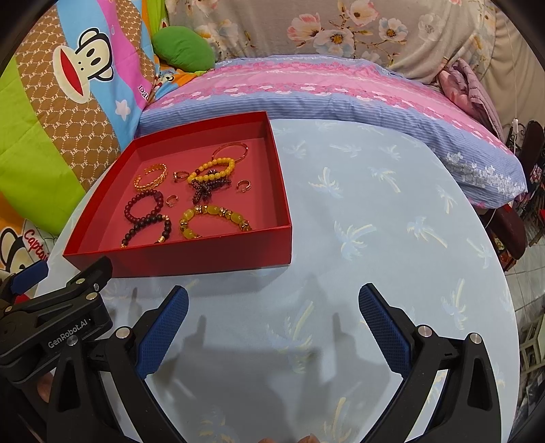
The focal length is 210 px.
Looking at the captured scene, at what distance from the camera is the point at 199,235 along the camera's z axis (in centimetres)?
20.1

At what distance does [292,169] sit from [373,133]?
20.3 centimetres

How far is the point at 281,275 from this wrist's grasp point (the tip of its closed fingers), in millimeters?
46

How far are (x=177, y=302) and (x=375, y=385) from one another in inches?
5.75

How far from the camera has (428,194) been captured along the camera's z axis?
22.7 centimetres

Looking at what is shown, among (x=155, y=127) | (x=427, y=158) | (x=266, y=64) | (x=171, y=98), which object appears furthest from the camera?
(x=266, y=64)

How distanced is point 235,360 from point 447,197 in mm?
324

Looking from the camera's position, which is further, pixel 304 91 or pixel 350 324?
pixel 304 91

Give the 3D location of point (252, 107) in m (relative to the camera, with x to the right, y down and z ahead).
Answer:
(-0.046, -0.267, 0.407)

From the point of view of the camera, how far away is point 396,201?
0.221 metres

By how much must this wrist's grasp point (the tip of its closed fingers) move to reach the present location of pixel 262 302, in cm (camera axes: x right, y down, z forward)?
(-1.0, 2.2, 3.2)

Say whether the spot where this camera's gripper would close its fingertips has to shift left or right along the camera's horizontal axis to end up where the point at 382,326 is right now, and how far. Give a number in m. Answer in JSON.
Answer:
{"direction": "right", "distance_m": 0.046}

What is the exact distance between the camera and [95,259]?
144 mm

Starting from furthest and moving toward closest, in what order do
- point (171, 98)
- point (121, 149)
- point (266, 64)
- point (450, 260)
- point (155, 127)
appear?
point (266, 64) > point (171, 98) > point (155, 127) > point (121, 149) > point (450, 260)

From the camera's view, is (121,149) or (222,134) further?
(121,149)

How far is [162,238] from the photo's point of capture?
199 mm

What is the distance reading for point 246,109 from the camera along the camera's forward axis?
1.348ft

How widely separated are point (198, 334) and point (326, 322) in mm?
100

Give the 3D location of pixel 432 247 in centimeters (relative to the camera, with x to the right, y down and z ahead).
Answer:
(16.8, 2.0, 17.7)

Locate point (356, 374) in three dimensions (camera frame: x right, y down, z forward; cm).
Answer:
(6.0, 10.5, 11.8)

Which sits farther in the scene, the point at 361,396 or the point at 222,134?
the point at 222,134

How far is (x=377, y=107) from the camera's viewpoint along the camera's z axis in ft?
1.207

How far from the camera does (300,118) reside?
409 mm

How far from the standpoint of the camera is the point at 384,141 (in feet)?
1.037

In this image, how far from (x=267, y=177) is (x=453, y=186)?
0.964 feet

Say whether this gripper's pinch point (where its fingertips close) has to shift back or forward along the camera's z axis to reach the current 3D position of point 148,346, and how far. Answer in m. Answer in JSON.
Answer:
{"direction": "back", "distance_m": 0.070}

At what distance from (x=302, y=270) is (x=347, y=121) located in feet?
1.119
